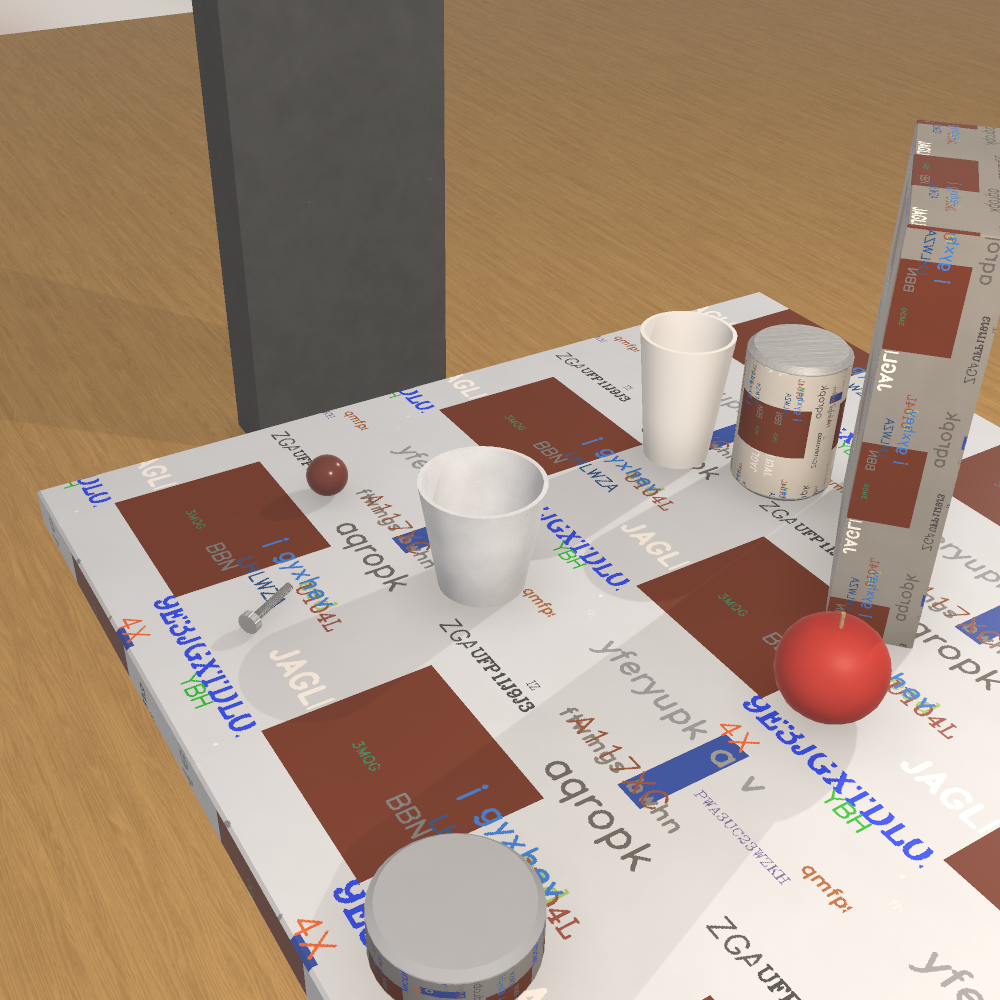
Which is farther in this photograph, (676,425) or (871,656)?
(676,425)

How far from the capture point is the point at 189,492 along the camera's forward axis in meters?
0.932

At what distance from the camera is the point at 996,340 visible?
112.06 inches

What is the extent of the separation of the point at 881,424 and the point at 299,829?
0.390 metres

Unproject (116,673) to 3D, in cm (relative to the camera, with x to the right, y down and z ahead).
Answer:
(-56.5, 25.6, 189.7)

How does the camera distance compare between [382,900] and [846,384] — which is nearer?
[382,900]

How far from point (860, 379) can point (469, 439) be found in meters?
0.347

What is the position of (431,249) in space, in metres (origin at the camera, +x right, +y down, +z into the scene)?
(-0.126, -0.462, 2.374)

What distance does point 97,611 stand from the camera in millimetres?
847

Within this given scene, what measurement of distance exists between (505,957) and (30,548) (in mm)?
1764

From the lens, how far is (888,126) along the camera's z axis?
13.340ft

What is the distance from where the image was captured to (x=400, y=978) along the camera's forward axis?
574 millimetres

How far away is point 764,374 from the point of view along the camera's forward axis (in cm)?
89.0

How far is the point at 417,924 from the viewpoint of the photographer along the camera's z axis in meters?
0.585

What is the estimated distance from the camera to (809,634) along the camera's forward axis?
0.725 meters

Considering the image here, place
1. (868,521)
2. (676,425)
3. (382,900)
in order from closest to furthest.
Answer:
(382,900) → (868,521) → (676,425)

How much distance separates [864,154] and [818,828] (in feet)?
11.506
